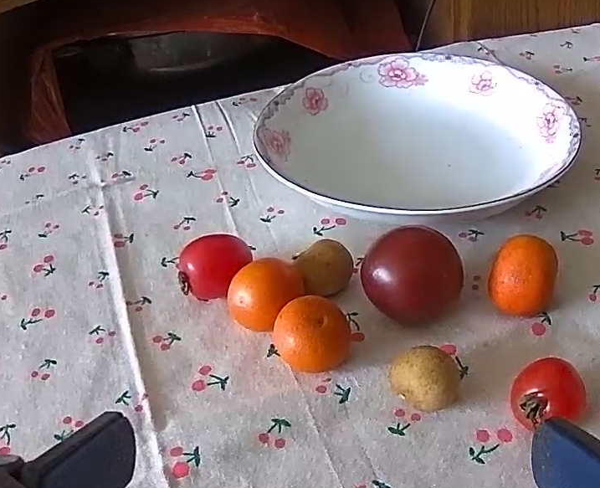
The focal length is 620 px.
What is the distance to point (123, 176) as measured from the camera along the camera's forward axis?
375 millimetres

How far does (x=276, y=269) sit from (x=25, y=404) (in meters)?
0.122

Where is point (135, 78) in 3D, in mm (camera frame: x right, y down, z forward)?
(-146, -147, 525)

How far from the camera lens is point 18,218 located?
351mm

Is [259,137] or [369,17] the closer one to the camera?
[259,137]

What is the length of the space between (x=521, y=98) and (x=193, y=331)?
0.780 feet

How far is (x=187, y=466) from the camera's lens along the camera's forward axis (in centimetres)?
21.1

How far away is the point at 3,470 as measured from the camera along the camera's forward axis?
8.7cm

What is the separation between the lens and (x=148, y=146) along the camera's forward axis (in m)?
0.395

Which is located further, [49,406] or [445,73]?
[445,73]

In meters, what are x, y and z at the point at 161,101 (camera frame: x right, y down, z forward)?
(-0.118, -0.121, 0.510)

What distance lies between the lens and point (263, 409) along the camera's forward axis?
227 millimetres

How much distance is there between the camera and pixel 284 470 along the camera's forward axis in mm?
209

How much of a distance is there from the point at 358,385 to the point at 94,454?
138mm

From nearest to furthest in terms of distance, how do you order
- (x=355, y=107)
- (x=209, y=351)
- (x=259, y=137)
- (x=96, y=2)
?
(x=209, y=351)
(x=259, y=137)
(x=355, y=107)
(x=96, y=2)

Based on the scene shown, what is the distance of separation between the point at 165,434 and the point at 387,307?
3.95 inches

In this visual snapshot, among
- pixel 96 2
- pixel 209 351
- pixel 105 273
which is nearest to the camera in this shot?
pixel 209 351

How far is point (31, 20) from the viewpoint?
0.500 metres

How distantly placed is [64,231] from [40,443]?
14.6 centimetres

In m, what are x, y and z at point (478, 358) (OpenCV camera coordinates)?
(0.071, 0.045, 0.239)

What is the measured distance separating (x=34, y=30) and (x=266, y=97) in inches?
9.35

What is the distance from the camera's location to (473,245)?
0.294m

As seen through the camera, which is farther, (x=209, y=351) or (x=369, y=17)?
(x=369, y=17)
